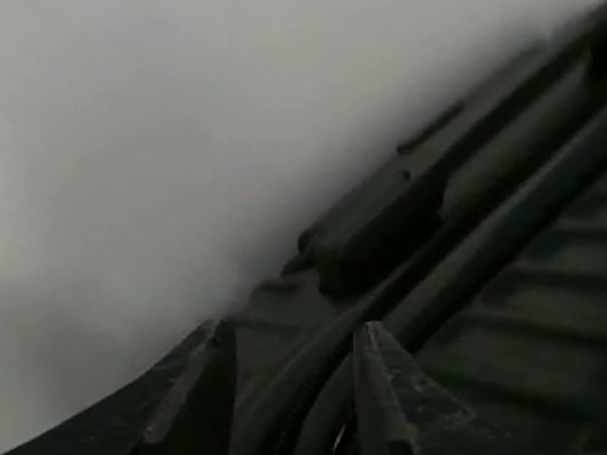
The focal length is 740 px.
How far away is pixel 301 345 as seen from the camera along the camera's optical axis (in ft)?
0.69

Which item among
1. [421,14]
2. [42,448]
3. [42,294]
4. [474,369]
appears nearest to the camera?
[42,448]

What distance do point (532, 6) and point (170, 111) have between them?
0.22 metres

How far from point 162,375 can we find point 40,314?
0.16m

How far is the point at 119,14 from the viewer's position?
0.27m

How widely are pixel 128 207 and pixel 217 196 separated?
0.04 metres

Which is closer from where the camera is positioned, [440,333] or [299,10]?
[440,333]

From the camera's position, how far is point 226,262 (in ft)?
0.94

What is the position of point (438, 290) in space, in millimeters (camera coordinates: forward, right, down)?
(203, 38, 18)

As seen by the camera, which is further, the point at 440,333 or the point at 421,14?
the point at 421,14

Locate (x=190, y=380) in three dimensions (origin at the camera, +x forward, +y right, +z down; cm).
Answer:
(10.5, -1.6, 2.2)

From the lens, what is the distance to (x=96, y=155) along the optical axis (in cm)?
26.2

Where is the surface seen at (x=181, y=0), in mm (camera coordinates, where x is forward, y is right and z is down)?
(280, -46, -85)

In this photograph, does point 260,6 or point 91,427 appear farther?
point 260,6

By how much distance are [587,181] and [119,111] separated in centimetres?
16.1

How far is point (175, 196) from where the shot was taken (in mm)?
277

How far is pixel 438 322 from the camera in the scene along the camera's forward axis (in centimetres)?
20.0

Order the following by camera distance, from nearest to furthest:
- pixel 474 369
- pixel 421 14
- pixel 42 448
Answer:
pixel 42 448 < pixel 474 369 < pixel 421 14

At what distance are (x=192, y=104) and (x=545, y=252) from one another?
144 mm

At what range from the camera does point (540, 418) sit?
0.15 meters

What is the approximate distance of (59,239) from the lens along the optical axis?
25.4 cm

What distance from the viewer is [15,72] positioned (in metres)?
0.25

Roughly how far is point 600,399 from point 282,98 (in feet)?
0.62
